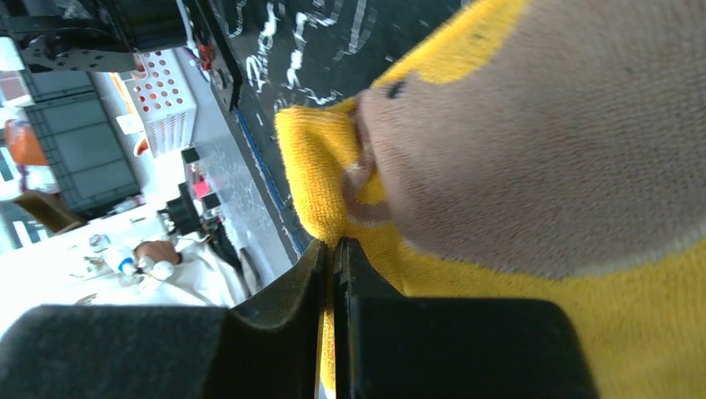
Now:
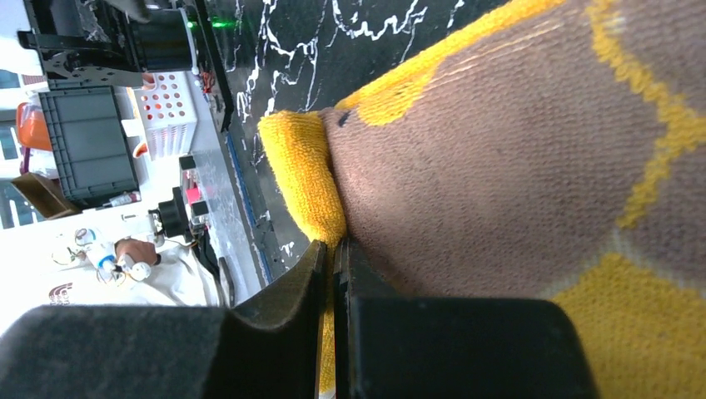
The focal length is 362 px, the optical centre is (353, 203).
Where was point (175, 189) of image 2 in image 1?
[181, 186]
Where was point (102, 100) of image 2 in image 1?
[89, 107]
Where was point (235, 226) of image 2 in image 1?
[256, 213]
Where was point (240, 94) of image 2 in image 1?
[250, 59]
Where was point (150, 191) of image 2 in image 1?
[154, 192]
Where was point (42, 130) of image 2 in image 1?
[34, 145]
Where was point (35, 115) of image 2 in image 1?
[24, 130]
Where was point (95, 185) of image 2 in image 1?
[97, 194]
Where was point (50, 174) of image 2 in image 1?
[50, 189]
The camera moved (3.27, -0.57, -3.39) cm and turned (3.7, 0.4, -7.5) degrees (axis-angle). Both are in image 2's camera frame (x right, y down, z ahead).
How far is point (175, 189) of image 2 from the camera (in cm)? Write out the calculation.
In image 1: (181, 186)
Lens distortion: small
Corrected for the turn = (181, 186) rotated by (-3.7, -0.4, 7.5) degrees = (181, 187)
Disparity in x = 181 - 175 = 6 px, too small to triangulate
Estimated depth ~ 101.7 cm
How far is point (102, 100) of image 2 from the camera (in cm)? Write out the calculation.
In image 1: (89, 107)
Lens distortion: small
Corrected for the turn = (89, 107) rotated by (-3.7, -0.4, 7.5) degrees = (103, 98)
Disparity in y = 98 - 100 = -2 px, too small to triangulate
Estimated depth ~ 207.8 cm
